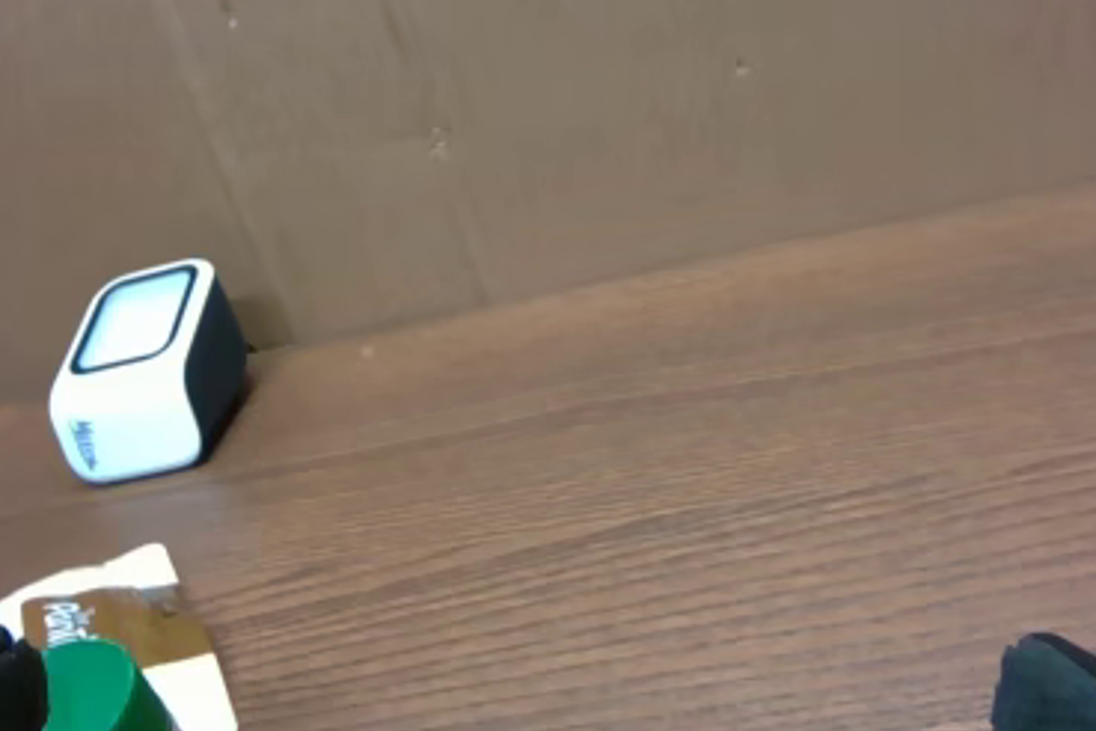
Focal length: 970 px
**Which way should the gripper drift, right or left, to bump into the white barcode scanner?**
left

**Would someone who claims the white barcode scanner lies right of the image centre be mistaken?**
yes

